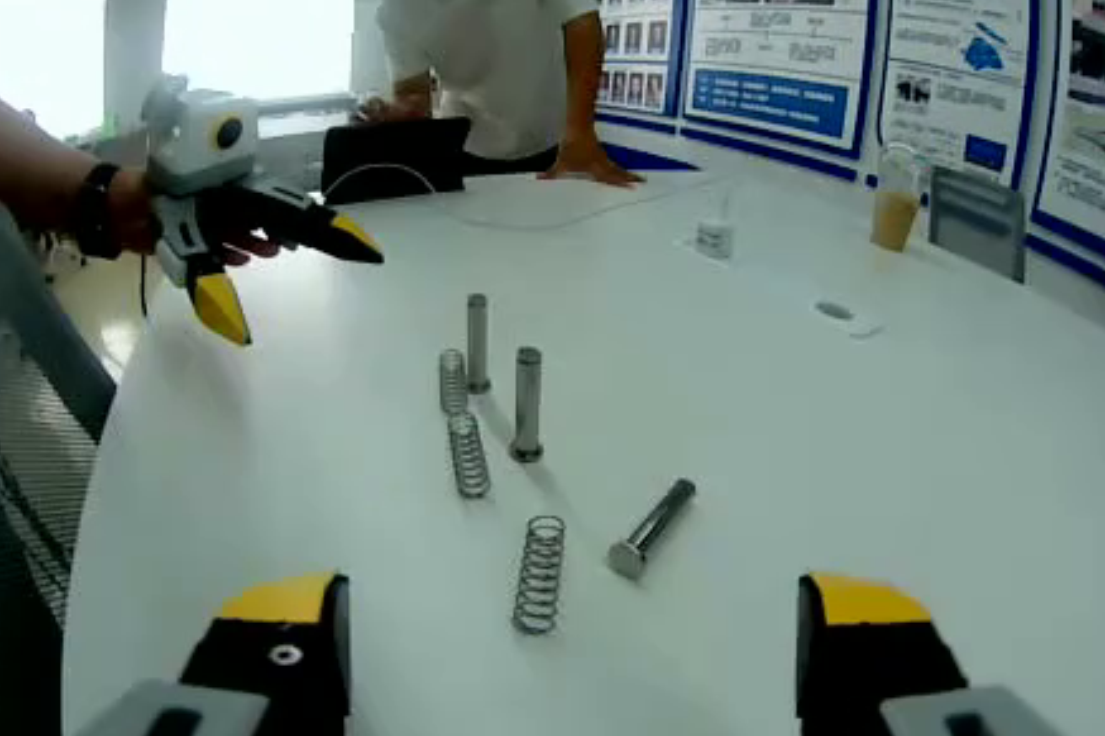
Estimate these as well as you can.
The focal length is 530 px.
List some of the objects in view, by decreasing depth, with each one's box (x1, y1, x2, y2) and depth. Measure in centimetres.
gray mesh chair: [928, 167, 1027, 283]; 139.8 cm
black laptop: [321, 116, 470, 205]; 72.0 cm
brown drink cup: [870, 144, 925, 250]; 71.8 cm
metal pin: [465, 293, 491, 395]; 30.9 cm
metal spring: [440, 349, 468, 417]; 30.7 cm
metal pin: [511, 347, 544, 463]; 26.1 cm
metal spring: [448, 412, 491, 498]; 24.6 cm
metal spring: [511, 516, 566, 635]; 20.5 cm
metal pin: [607, 478, 695, 579]; 19.7 cm

